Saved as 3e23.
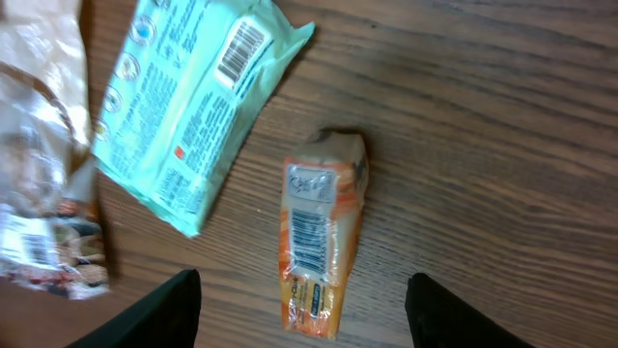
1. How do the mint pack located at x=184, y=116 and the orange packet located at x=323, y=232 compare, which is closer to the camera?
The orange packet is nearer the lens.
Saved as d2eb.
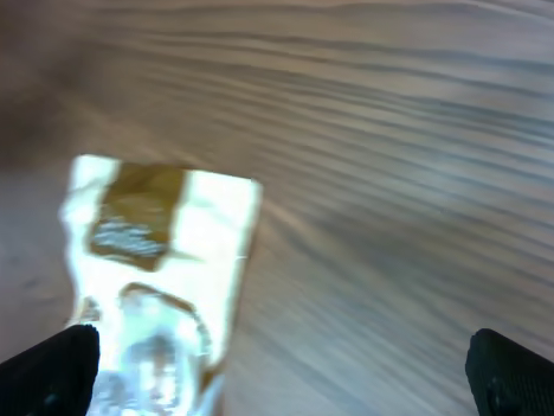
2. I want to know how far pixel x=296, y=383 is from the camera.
That's 8.5 inches.
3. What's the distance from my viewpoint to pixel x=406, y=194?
6.9 inches, roughly.
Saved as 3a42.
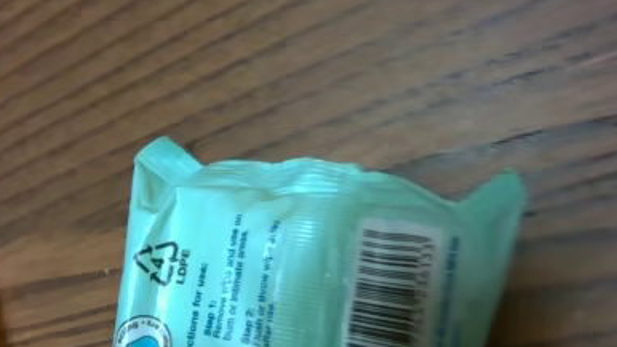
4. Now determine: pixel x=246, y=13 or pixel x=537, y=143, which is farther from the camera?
Pixel x=246, y=13 is the farther one.
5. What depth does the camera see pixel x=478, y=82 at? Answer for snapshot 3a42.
The camera is 4.5 inches from pixel x=478, y=82.
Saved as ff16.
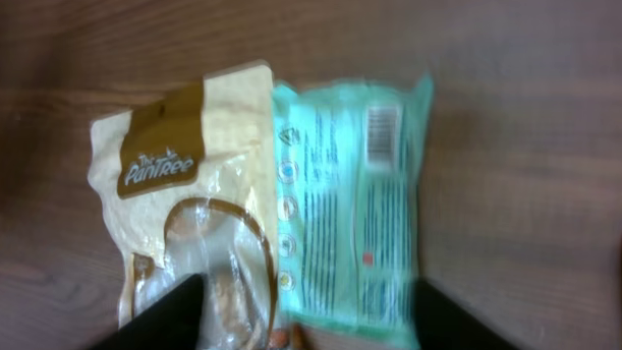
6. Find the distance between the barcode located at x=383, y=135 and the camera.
I'd estimate 5.7 inches.
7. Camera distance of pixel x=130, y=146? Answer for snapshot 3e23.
It's roughly 6.4 inches from the lens.
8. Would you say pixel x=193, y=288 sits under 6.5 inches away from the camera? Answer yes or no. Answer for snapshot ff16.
Yes.
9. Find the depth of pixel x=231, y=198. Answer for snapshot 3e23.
It's 7.2 inches away.
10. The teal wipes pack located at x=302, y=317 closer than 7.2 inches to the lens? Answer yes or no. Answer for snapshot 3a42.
Yes.
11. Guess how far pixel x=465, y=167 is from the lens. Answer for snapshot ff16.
Estimated at 6.2 inches.
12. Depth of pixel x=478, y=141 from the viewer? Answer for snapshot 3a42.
Estimated at 4.4 inches.
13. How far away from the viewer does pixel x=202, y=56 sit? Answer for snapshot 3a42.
It's roughly 5.2 inches from the lens.
